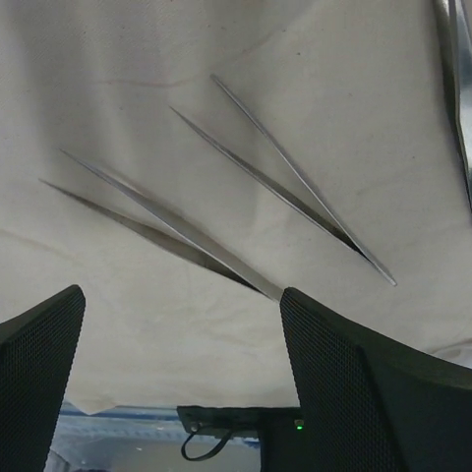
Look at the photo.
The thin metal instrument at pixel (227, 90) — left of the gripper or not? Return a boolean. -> False
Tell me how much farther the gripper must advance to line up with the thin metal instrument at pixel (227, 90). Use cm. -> 3.2 cm
